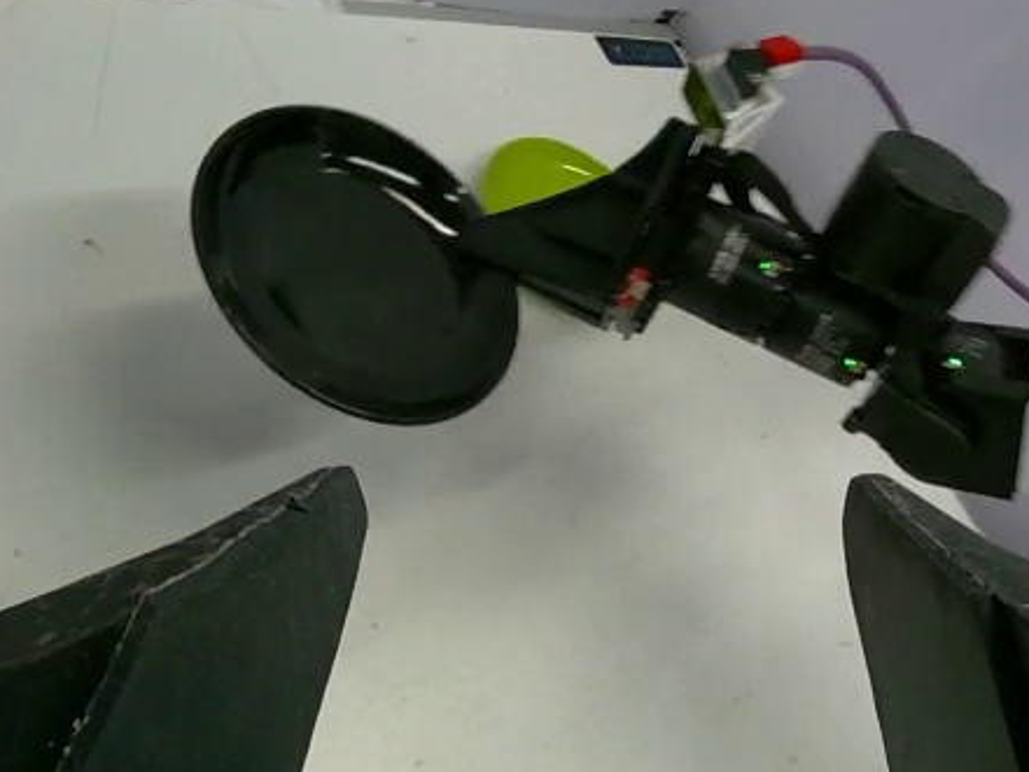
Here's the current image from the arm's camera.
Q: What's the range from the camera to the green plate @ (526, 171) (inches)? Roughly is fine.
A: 26
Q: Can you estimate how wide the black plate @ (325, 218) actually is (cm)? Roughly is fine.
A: 15
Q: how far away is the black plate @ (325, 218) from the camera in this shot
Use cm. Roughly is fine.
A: 40
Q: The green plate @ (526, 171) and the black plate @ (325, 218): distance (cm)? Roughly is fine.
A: 28
